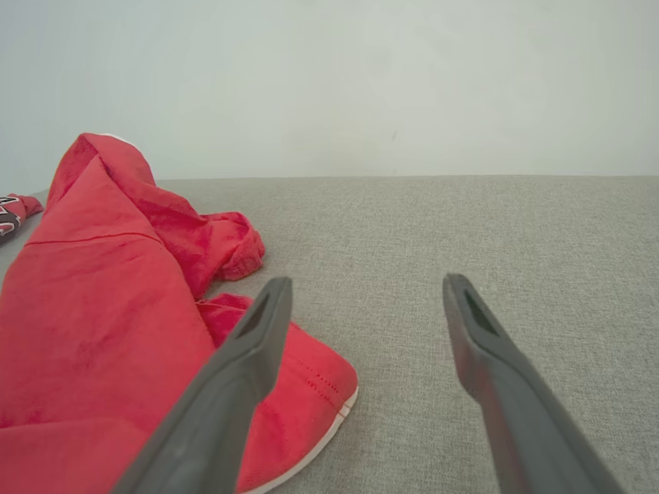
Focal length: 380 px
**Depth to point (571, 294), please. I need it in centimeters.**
21.5 centimeters

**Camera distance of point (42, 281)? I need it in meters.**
0.242 meters

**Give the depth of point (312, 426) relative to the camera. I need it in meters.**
0.162 meters

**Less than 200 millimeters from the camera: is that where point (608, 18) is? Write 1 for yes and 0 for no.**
0

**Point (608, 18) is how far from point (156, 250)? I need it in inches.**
21.4 inches

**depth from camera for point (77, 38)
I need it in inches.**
26.1 inches

